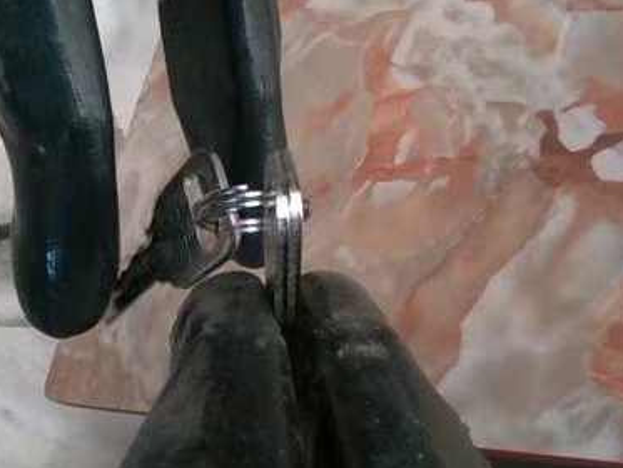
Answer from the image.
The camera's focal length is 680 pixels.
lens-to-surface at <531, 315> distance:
345 mm
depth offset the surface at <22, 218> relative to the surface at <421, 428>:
45 mm
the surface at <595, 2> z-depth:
403 mm
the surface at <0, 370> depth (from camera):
844 mm
